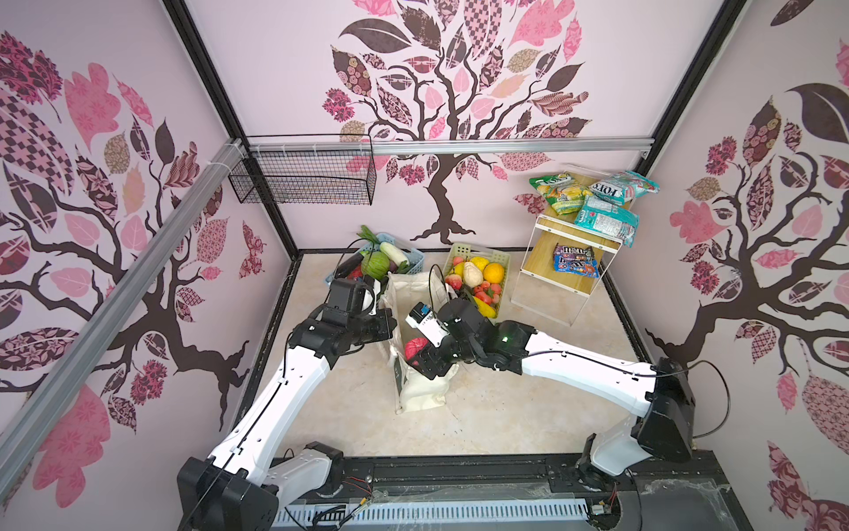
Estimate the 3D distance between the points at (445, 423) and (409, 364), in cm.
25.4
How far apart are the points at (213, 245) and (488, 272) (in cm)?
80.0
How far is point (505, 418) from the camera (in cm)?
84.7
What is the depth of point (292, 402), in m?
0.457
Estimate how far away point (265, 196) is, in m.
1.037
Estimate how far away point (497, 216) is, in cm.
117.3
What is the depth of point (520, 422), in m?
0.841
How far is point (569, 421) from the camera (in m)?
0.843
